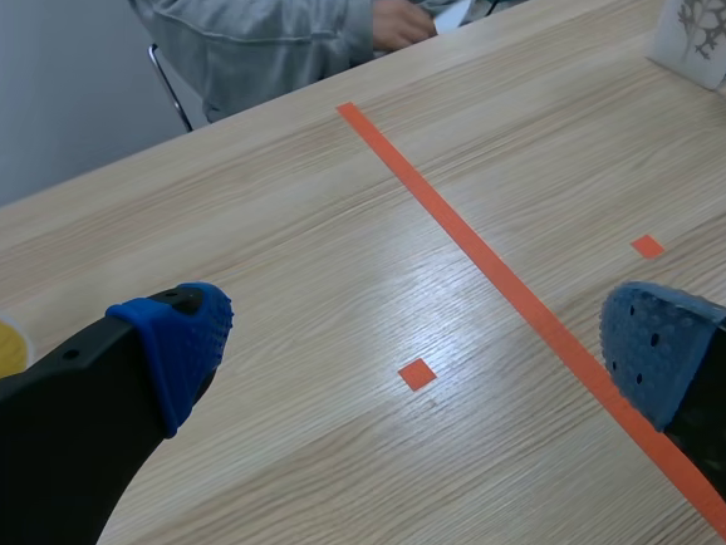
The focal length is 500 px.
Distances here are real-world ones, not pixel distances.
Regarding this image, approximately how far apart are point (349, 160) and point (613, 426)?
0.336 meters

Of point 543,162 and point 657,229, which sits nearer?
point 657,229

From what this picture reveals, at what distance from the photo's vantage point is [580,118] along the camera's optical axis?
499 mm

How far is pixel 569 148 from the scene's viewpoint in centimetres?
47.3

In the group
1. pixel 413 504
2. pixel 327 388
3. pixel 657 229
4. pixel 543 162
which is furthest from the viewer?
pixel 543 162

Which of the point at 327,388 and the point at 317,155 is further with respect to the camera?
the point at 317,155

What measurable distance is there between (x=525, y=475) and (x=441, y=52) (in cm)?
50.1

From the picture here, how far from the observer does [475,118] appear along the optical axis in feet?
1.700

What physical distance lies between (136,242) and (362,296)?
228 millimetres

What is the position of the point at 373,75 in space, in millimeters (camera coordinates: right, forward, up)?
(13, 592, 234)

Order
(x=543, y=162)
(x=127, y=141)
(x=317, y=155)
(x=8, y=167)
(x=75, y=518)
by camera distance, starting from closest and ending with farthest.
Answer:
(x=75, y=518) → (x=543, y=162) → (x=317, y=155) → (x=8, y=167) → (x=127, y=141)

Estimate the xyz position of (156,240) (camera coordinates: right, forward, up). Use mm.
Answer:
(-193, 466, 30)

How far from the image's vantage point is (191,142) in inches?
21.80

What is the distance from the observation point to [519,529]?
10.95 inches

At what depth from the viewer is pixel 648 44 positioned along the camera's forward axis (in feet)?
1.848

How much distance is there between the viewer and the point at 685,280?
1.201ft

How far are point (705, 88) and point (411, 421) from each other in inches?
18.54

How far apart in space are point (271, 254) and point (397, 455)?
0.681ft

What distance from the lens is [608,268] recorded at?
383 mm

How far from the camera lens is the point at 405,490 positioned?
30.0 cm

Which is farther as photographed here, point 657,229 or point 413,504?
point 657,229

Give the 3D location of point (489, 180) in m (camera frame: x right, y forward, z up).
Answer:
(0.118, 0.460, 0.086)

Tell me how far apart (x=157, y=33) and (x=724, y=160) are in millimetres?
785
